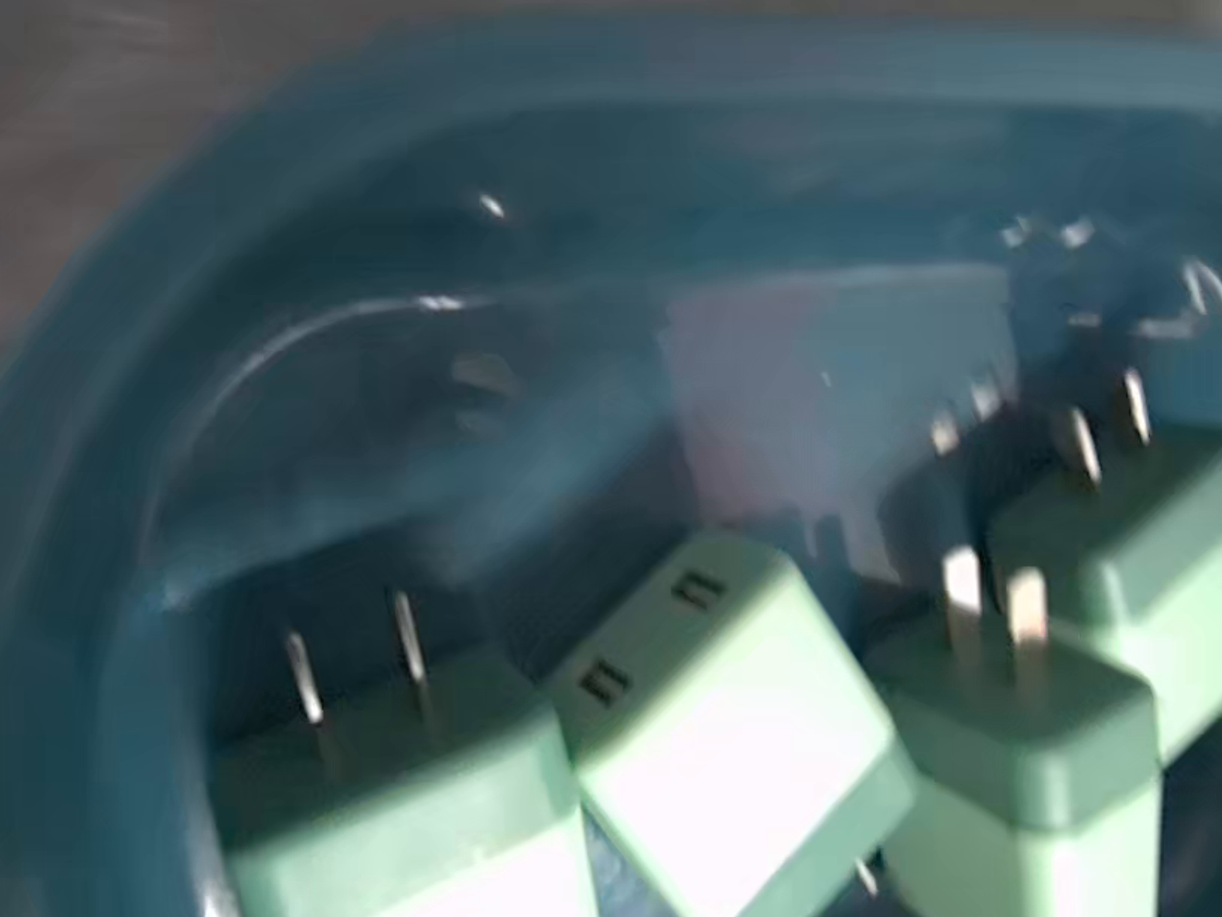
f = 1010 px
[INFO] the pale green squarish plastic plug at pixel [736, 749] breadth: 5 cm
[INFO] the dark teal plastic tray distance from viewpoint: 15 cm
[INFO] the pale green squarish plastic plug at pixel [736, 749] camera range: 14 cm
